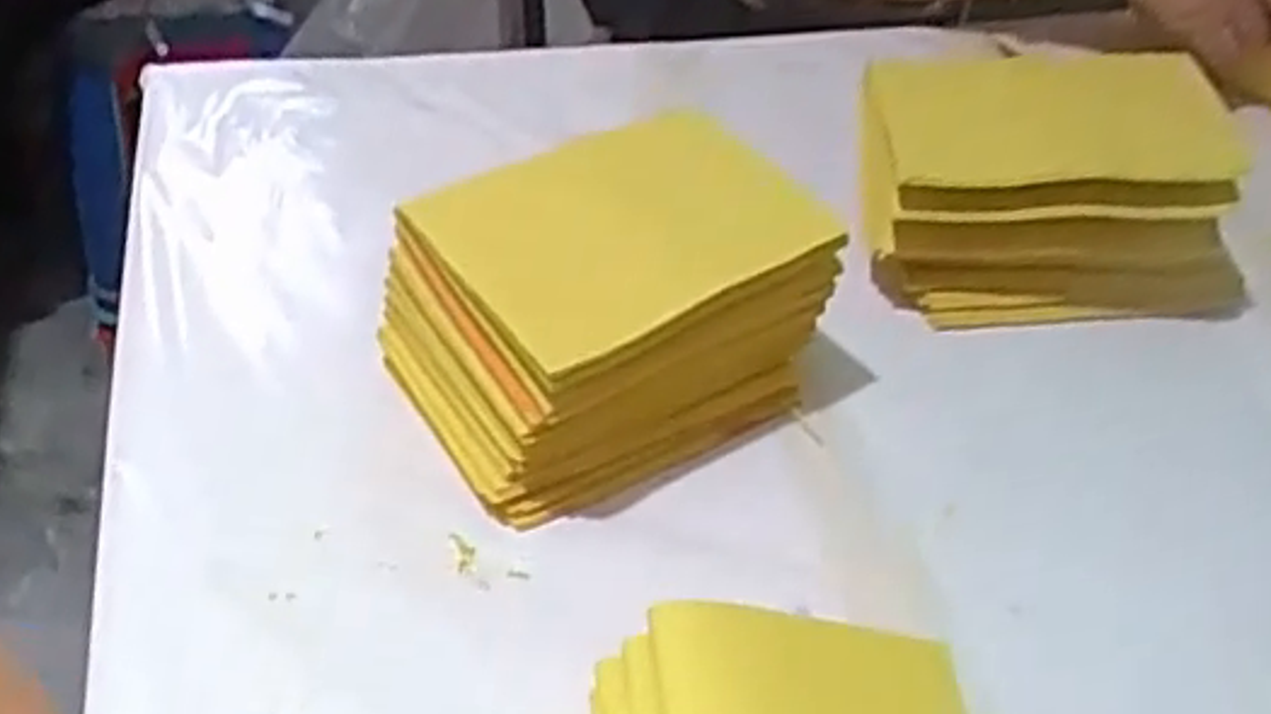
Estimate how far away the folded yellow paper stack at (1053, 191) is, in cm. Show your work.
Edges: (858, 165), (1248, 165)
Physical span ≈ 19.4 cm
Apparent span = 1248 - 858 = 390 px
Focal length ≈ 1350 px
Depth = focal length · physical span / apparent span = 1350 · 19.4 / 390 = 67.2 cm
